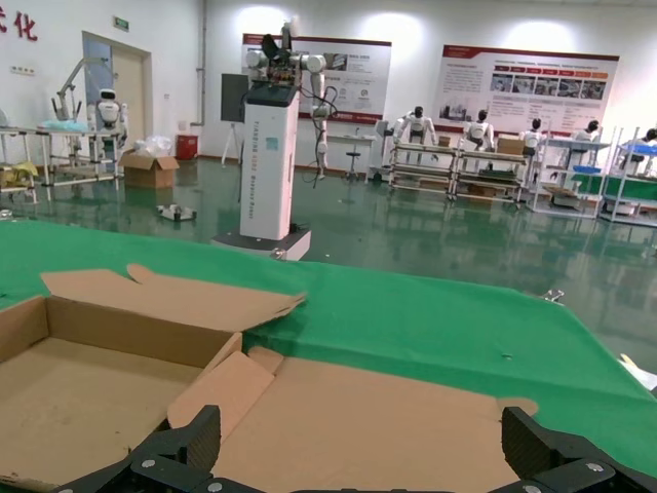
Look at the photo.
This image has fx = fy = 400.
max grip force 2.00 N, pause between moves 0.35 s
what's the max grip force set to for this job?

the max grip force is set to 2.00 N.

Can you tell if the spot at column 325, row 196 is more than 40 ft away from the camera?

no

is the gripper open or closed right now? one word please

open

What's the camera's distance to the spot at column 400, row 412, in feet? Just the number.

1.4

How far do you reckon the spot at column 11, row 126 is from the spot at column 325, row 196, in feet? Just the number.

11.7

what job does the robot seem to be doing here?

it looks like it's handling or folding a cardboard box on the table.

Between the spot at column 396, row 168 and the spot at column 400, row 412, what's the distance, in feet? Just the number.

19.9

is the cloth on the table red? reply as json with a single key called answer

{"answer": "no"}

